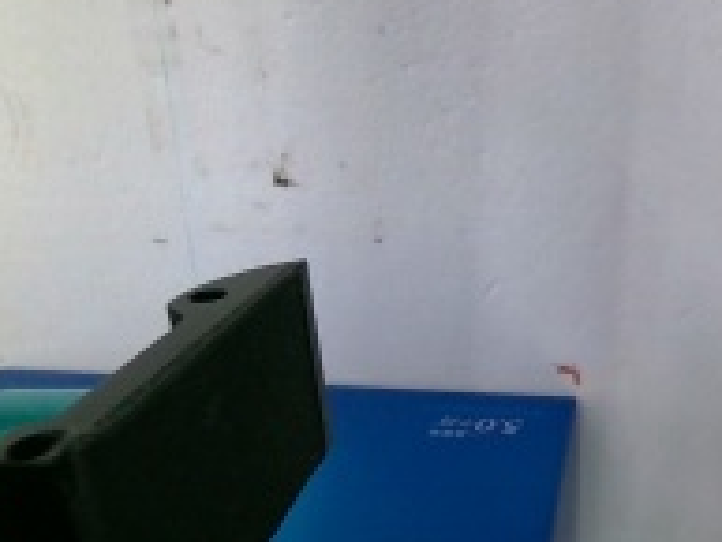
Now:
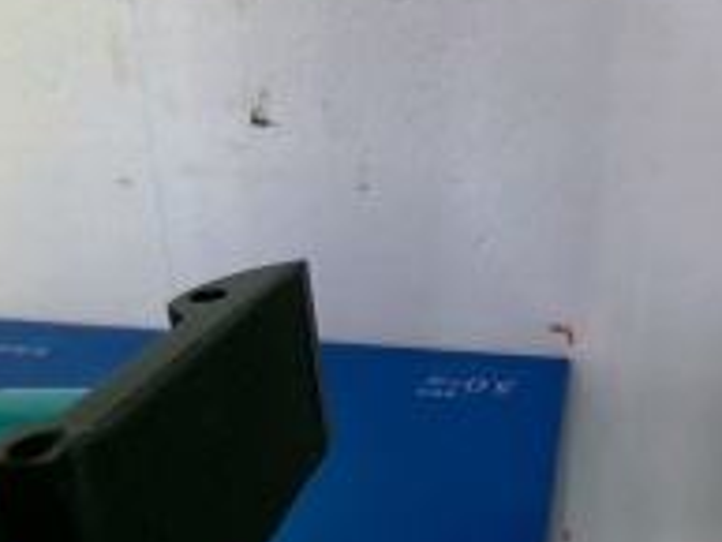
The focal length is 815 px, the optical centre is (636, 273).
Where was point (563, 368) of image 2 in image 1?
[569, 406]
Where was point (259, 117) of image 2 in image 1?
[282, 178]
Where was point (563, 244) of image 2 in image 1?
[566, 288]
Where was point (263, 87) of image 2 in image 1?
[285, 150]
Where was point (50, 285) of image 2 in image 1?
[93, 338]
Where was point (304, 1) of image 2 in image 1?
[321, 70]
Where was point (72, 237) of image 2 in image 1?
[113, 293]
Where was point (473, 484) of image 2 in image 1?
[478, 518]
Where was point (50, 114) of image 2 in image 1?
[93, 180]
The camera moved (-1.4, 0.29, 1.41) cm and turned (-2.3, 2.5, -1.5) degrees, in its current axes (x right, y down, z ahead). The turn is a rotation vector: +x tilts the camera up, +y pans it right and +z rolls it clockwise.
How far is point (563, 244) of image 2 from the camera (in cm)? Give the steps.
Match in image 1: (566, 288)
Lens distortion: small
Without the rotation = (566, 288) rotated by (2.3, -2.5, 1.5) degrees = (530, 253)
Shift in x = 530 − 563 = -33 px
Pixels from centre = 530 − 636 = -106 px
Depth = (focal length × move right − pixels from centre × move ahead) / shift = (815 × (-1.4) − (-106) × 1.41) / (-33) = (-1141 − (-149.46)) / (-33) = -991.54 / (-33) = 30.0 cm
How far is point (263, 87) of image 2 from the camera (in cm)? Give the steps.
Match in image 1: (285, 150)
Lens distortion: small
Without the rotation = (285, 150) rotated by (2.3, -2.5, 1.5) degrees = (243, 104)
Shift in x = 243 − 263 = -20 px
Pixels from centre = 243 − 636 = -393 px
Depth = (focal length × move right − pixels from centre × move ahead) / shift = (815 × (-1.4) − (-393) × 1.41) / (-20) = (-1141 − (-554.13)) / (-20) = -586.87 / (-20) = 29.3 cm
